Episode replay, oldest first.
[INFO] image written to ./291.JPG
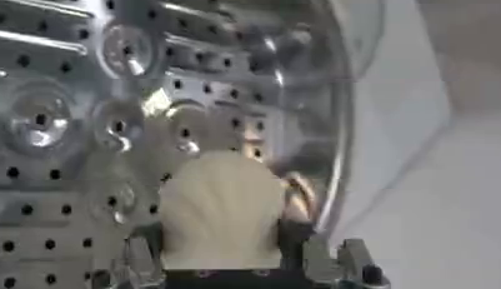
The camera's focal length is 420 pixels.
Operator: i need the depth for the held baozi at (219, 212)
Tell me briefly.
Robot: The camera is 19.5 cm from the held baozi at (219, 212).
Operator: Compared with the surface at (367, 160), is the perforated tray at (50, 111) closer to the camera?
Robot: yes
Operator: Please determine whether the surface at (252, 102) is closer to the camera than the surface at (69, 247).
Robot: no
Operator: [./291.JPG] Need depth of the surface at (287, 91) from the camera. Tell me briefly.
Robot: Roughly 33.8 cm.
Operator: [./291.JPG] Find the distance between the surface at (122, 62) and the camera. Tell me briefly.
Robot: Roughly 27.3 cm.
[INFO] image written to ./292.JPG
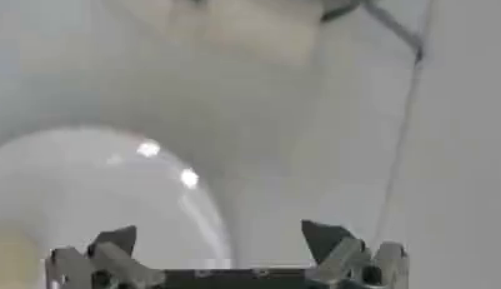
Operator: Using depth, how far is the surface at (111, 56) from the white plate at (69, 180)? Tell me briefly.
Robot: About 13.4 cm.
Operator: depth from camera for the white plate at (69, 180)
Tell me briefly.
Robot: Roughly 39.1 cm from the viewpoint.
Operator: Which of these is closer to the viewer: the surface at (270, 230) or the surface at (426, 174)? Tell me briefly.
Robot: That would be the surface at (270, 230).
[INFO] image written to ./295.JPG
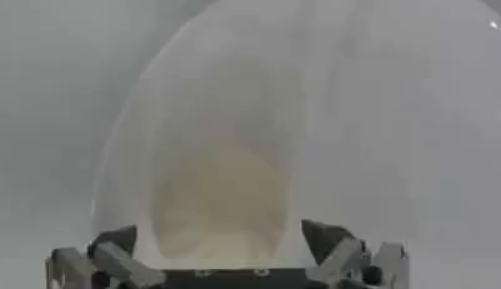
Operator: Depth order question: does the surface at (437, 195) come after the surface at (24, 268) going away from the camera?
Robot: yes
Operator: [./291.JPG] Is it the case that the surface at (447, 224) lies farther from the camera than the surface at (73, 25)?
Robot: yes
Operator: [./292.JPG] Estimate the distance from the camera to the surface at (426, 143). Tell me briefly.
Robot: I'd say 59.0 cm.
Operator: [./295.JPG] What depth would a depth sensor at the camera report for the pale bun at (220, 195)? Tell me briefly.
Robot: That's 25.4 cm.
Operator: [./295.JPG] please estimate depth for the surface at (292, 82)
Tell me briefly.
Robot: The surface at (292, 82) sits about 25.9 cm away.
